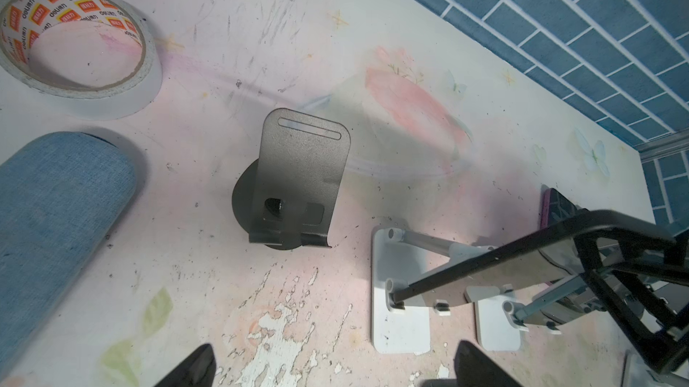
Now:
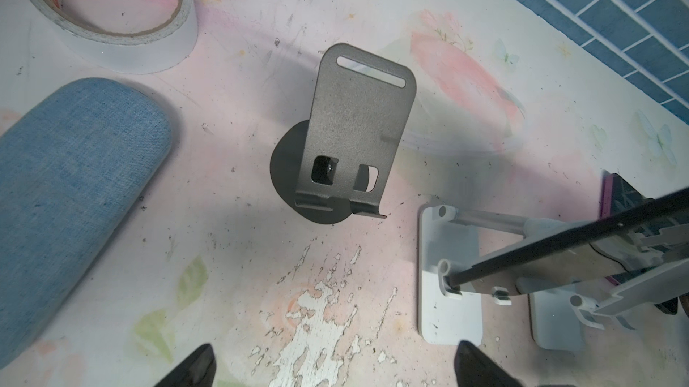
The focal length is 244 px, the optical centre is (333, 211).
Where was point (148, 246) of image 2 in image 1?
[115, 281]
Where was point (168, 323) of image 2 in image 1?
[135, 352]
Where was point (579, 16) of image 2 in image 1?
[521, 46]
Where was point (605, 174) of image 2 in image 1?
[544, 188]
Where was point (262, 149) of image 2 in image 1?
[224, 184]
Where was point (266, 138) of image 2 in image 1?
[228, 174]
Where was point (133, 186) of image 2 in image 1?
[99, 229]
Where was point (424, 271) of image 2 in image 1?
[376, 288]
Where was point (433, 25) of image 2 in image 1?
[387, 60]
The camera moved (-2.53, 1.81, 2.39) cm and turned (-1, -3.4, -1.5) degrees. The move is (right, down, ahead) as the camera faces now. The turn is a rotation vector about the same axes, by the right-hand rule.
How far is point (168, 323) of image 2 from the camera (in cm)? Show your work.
In image 1: (135, 352)
Lens distortion: small, but non-square pixels can throw off triangulation
Depth ≈ 15.4 cm
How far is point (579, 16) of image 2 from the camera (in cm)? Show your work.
In image 1: (521, 46)
Lens distortion: small, but non-square pixels can throw off triangulation
Depth ≈ 40.2 cm
